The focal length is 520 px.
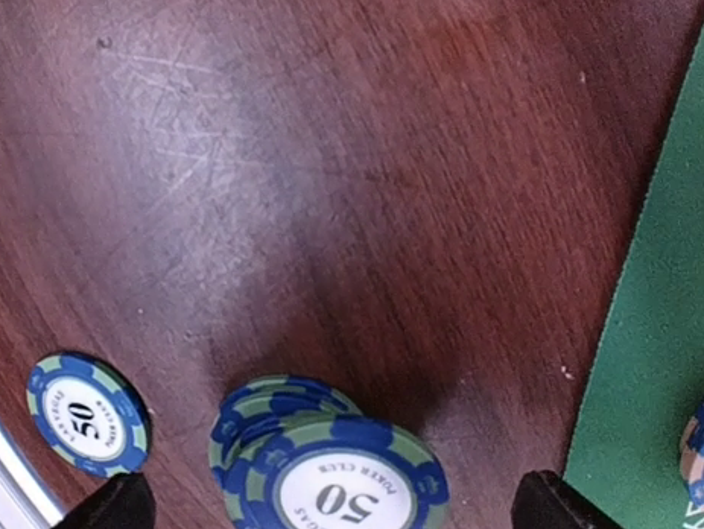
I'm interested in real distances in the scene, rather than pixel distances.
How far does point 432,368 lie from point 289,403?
0.032m

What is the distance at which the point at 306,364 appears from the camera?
0.115m

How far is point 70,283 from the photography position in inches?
4.56

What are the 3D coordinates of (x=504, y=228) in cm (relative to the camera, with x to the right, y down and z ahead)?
(3.1, -0.7, 10.3)

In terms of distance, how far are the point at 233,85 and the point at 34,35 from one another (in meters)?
0.055

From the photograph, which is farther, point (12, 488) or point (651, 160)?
point (12, 488)

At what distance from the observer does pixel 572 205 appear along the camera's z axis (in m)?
0.100

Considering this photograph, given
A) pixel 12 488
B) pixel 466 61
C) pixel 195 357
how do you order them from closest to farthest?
pixel 466 61, pixel 195 357, pixel 12 488

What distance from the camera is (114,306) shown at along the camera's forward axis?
0.116 m

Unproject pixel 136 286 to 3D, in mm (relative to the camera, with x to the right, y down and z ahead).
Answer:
(-51, 6, 114)

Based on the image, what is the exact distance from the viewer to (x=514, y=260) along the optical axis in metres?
0.104

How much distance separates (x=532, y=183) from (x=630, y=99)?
28mm

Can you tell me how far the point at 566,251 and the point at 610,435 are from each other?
49 mm

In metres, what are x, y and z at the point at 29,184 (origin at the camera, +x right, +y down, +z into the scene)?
(-0.080, -0.019, 0.109)

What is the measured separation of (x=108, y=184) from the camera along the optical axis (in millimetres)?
108

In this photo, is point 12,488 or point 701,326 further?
point 12,488

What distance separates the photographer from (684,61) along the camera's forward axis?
8.9 centimetres

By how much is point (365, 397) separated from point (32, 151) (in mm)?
100

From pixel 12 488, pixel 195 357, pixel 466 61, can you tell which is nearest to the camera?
pixel 466 61

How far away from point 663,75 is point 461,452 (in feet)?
0.320

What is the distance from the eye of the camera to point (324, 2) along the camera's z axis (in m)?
0.093

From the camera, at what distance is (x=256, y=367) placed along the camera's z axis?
117 mm
